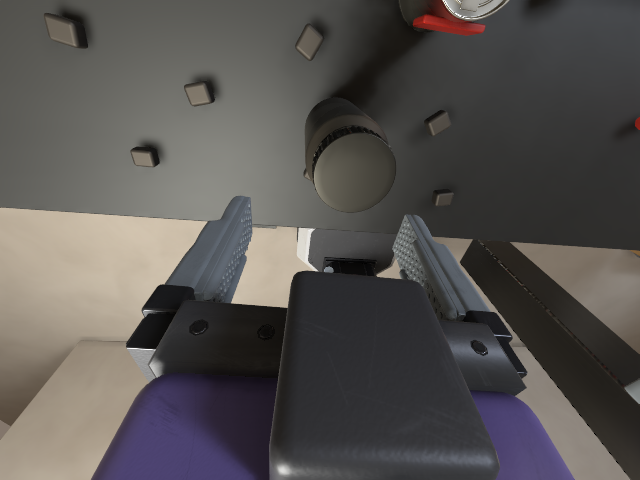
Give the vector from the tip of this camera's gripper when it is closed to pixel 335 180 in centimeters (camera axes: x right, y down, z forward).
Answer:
(0.8, -3.6, 3.1)

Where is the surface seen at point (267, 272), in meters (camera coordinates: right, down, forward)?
(-0.319, 0.197, 1.483)

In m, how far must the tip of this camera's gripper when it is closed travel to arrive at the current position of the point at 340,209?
0.051

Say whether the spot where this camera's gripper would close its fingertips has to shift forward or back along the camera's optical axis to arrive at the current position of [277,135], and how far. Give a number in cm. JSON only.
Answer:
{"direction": "forward", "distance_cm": 16.1}

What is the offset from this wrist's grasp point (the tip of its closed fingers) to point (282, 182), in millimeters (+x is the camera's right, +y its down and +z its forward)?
(-59, -74, 199)

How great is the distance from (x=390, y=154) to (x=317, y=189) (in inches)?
2.36

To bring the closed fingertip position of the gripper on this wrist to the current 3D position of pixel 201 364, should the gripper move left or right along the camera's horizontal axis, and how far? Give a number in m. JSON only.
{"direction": "left", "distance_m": 0.032}

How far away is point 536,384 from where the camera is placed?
1.894 m

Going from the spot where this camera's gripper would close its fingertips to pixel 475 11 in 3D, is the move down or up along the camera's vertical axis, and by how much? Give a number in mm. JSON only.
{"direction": "up", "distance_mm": 169}

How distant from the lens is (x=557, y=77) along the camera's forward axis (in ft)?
0.978

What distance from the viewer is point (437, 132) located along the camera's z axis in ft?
1.019

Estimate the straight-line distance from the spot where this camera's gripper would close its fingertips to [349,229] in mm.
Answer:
258

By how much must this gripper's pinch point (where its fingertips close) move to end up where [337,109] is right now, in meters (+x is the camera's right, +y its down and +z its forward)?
(0.011, -0.107, 0.062)

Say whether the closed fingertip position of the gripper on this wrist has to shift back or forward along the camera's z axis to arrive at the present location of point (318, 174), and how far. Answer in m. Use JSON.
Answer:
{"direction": "forward", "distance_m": 0.028}

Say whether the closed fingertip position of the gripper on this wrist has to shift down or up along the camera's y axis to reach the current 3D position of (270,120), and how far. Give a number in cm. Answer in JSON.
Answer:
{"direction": "up", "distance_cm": 14.0}

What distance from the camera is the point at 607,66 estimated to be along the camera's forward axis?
0.966ft

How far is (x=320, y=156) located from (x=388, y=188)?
0.061 meters

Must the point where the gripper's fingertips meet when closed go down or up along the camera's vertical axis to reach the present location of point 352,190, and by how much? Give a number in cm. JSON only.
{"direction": "up", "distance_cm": 2.9}

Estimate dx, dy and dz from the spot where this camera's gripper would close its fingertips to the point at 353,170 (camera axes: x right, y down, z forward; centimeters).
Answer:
(2.1, -4.3, 2.7)

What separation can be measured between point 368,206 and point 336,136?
62mm
